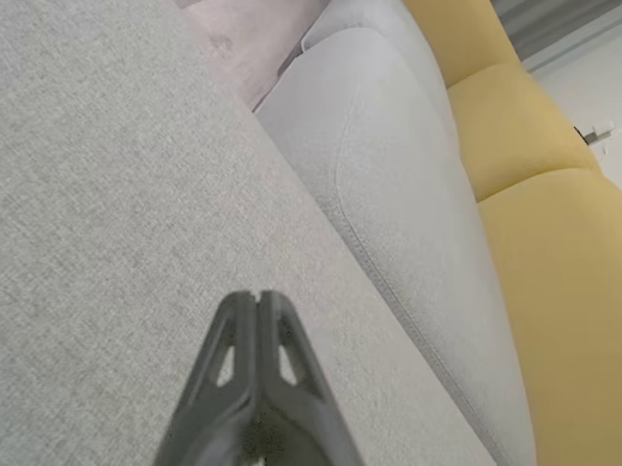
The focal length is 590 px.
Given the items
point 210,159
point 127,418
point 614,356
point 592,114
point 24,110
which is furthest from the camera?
point 592,114

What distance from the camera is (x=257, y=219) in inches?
12.06

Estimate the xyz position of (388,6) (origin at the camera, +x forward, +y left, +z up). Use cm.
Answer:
(205.5, -25.6, 76.5)

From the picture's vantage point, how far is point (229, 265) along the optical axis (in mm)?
258

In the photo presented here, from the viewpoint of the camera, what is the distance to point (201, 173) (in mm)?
279

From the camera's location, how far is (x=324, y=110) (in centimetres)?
85.8

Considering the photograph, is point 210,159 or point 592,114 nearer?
point 210,159

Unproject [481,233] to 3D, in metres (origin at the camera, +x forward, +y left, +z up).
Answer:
(1.271, -0.352, -0.001)

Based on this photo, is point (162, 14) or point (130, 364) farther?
point (162, 14)

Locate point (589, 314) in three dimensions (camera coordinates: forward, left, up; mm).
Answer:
(1117, -508, -151)

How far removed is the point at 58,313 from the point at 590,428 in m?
0.93

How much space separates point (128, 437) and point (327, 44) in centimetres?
137.2

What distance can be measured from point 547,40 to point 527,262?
2.61 m

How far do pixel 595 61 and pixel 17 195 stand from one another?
126.79 inches

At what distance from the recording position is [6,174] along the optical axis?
0.570 feet

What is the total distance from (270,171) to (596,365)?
2.770 feet

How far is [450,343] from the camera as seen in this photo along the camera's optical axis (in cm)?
69.0

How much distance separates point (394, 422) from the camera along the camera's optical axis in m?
0.33

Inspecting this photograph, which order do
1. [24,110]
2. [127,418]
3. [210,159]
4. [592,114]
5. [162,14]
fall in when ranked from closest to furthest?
[127,418], [24,110], [210,159], [162,14], [592,114]

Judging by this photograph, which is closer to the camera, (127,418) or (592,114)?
(127,418)

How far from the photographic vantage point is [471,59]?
8.966 feet

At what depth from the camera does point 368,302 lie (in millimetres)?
409

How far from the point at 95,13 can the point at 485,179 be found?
1645mm
